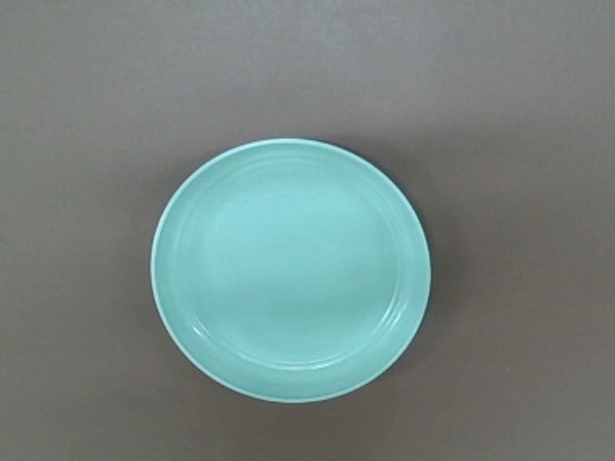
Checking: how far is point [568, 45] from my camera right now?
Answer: It's 42.1 centimeters away.
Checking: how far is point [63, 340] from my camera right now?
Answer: I'd say 48.9 centimeters.
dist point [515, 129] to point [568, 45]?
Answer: About 6.4 centimeters.
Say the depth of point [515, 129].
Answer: Estimated at 43.5 centimeters.
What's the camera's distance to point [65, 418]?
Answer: The camera is 50.5 centimeters from point [65, 418].
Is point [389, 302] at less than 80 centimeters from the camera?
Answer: Yes.
